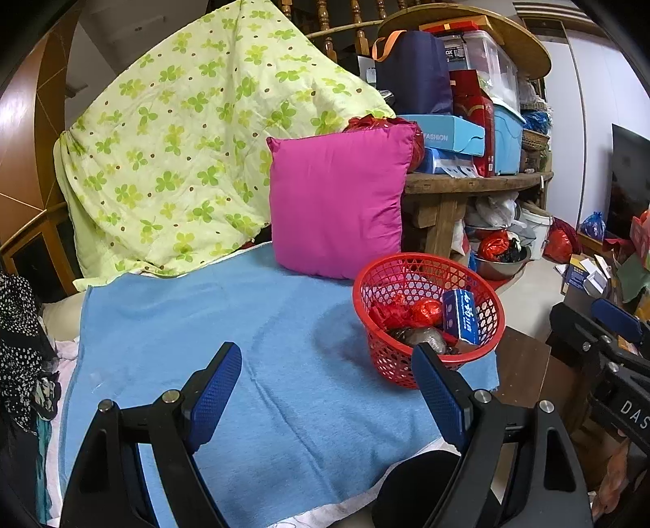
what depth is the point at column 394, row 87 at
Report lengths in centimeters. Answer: about 63.8 cm
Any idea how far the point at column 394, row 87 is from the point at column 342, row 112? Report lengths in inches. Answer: about 9.6 in
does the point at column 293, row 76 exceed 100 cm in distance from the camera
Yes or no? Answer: no
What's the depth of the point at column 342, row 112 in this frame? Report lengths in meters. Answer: about 0.619 m
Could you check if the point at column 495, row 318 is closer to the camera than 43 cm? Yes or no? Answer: yes
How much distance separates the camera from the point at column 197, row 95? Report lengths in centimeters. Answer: about 78.2 cm
